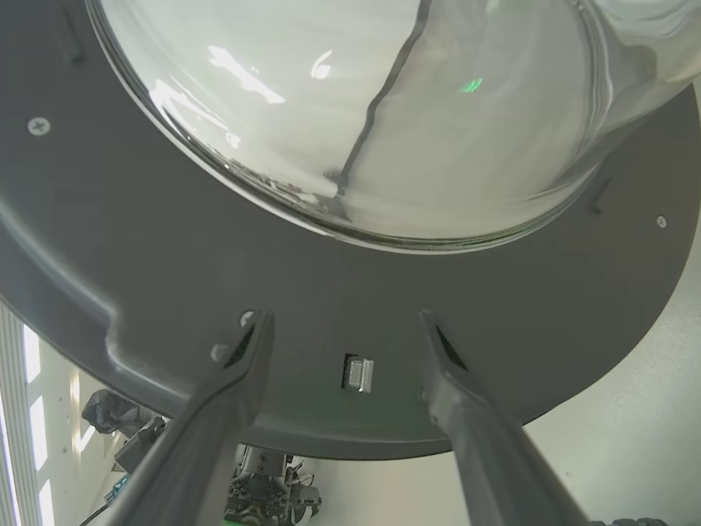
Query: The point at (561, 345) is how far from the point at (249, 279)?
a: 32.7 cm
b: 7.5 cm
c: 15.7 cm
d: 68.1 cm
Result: c
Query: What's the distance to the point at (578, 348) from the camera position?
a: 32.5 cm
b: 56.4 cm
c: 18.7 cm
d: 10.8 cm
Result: c
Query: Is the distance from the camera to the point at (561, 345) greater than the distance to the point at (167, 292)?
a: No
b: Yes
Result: b
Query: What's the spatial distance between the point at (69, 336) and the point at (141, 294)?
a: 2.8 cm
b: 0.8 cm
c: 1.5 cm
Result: a
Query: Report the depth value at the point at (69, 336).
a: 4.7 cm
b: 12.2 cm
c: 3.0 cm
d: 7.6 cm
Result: b
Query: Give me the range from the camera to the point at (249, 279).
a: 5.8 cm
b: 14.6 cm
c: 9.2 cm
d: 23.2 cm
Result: b
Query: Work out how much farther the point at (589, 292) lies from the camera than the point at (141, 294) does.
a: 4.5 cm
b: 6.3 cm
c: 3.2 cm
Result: b
